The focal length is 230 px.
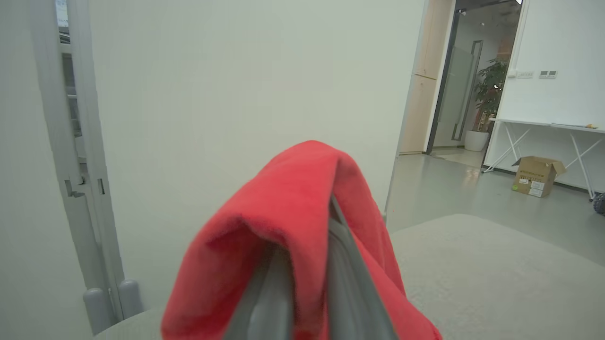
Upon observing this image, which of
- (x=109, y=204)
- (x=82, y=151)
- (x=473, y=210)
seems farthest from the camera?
(x=473, y=210)

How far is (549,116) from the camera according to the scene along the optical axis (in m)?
2.325

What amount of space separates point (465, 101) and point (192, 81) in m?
4.903

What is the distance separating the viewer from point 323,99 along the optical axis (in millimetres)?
726

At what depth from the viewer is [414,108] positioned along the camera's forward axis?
11.565 feet

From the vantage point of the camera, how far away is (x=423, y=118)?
3.716 meters

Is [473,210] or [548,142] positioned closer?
[473,210]

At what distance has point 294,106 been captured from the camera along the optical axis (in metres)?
0.683

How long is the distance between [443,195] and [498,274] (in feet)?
6.059

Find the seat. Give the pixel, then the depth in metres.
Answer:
[472, 265], 0.505 metres

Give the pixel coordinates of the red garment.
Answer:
(283, 198)

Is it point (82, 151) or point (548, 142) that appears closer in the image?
point (82, 151)

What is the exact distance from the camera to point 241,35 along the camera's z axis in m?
0.556

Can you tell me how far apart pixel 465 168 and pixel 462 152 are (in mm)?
1165

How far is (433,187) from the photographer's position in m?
2.303

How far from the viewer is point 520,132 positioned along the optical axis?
2.632 m

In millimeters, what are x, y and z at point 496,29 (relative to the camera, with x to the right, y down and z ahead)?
(3386, -2438, 3817)

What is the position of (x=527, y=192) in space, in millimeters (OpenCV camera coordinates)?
(2240, 222, 2204)

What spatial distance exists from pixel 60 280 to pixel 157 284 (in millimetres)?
205
